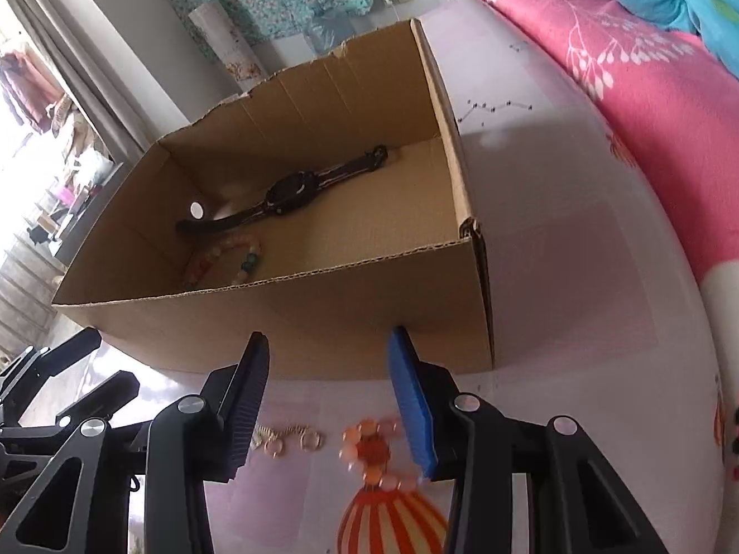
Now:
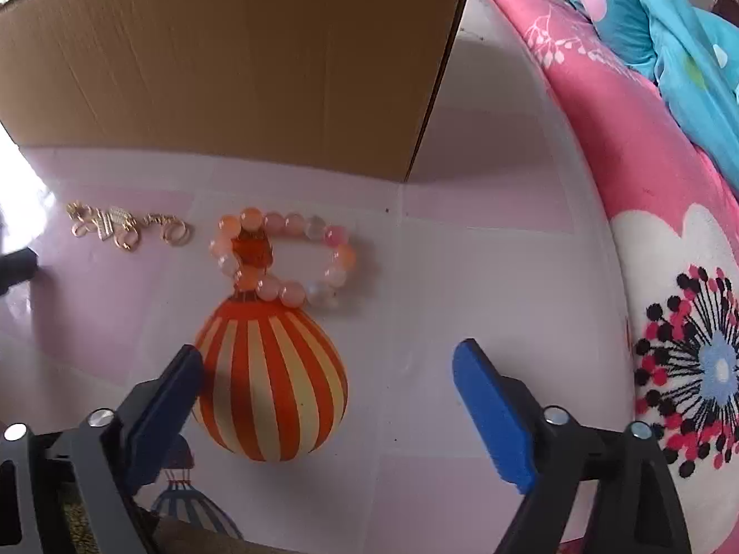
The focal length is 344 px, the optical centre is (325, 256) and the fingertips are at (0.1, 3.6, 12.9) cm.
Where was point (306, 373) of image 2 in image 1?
[425, 540]
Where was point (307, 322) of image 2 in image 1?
[422, 500]
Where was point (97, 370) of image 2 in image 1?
[270, 544]
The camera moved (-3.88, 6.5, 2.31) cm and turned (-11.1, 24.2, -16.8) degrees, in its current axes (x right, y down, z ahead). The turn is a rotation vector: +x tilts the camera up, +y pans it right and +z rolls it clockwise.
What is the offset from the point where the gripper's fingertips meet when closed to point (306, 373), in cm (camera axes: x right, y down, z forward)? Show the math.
In image 1: (425, 540)
Lens distortion: too large to triangulate
Estimated depth ≈ 11.7 cm
Right of the camera ≈ -0.7 cm
Down from the camera ≈ 4.2 cm
Offset = (right, down, depth) − fingertips = (-0.7, 4.2, 11.7) − (0.1, 3.6, 12.9) = (-0.8, 0.6, -1.2) cm
Between the fingers? yes
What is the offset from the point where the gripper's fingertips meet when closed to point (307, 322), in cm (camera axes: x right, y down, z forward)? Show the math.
In image 1: (422, 500)
Lens distortion: too large to triangulate
Estimated depth ≈ 12.7 cm
Right of the camera = (x − centre x) × depth ÷ focal length = (307 − 325) × 12.7 ÷ 344 = -0.7 cm
Down from the camera = (y − centre y) × depth ÷ focal length = (322 − 256) × 12.7 ÷ 344 = 2.4 cm
Offset = (right, down, depth) − fingertips = (-0.7, 2.4, 12.7) − (0.1, 3.6, 12.9) = (-0.8, -1.2, -0.2) cm
Between the fingers? maybe
